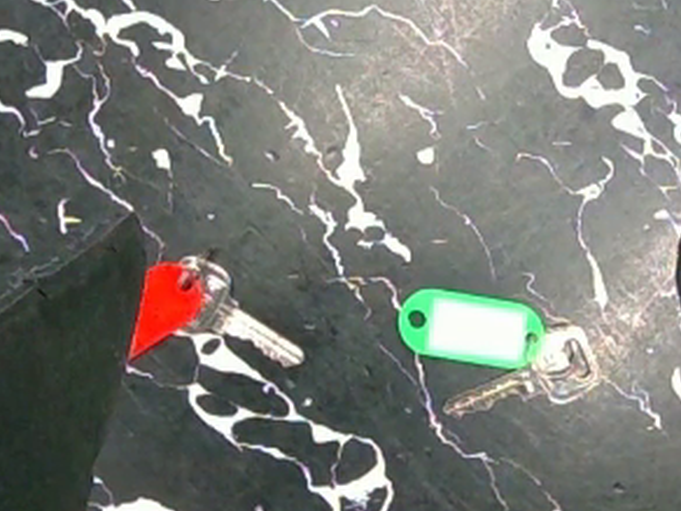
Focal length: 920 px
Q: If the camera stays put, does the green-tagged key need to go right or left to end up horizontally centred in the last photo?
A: left
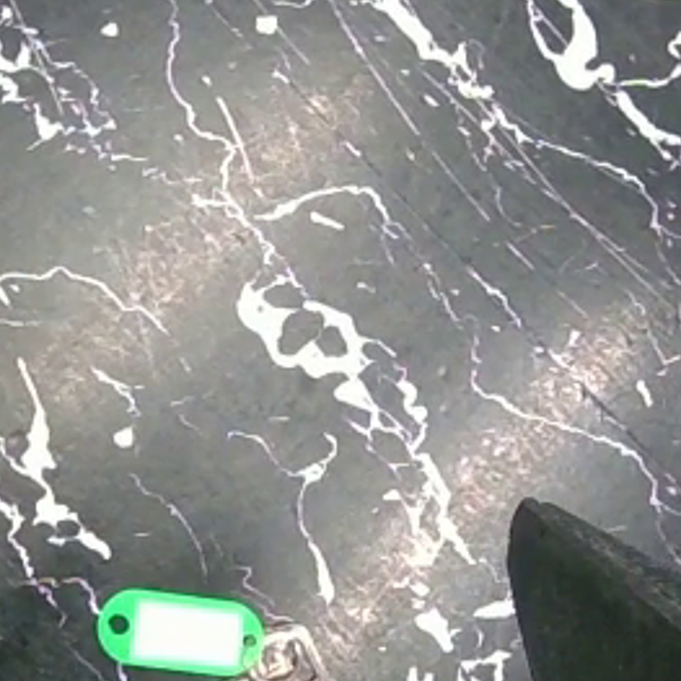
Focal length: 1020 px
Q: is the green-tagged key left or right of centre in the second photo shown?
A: left
